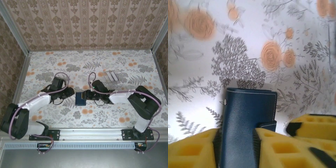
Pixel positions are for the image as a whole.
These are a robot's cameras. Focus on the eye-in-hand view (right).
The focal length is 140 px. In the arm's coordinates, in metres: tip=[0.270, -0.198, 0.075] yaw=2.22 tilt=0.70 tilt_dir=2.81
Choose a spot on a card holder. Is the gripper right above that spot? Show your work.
Card holder: pixel (249, 108)
Where the gripper would land: (203, 113)
Error right in the image: about 0.048 m
Error up in the image: about 0.001 m
Image right, in the arm's axes = (cos(yaw), sin(yaw)) = (cos(2.22), sin(2.22)) = (-0.605, 0.797)
Image up, in the arm's axes = (-sin(yaw), cos(yaw)) = (-0.797, -0.605)
Move = error right * image right + error up * image up = 0.048 * (-0.605, 0.797) + 0.001 * (-0.797, -0.605) = (-0.030, 0.038) m
Target = tip + move = (0.270, -0.198) + (-0.030, 0.038) = (0.240, -0.160) m
Distance to move = sqrt((-0.030)^2 + 0.038^2) = 0.048 m
Lined up (within 0.02 m)? 0.048 >= 0.02, so no
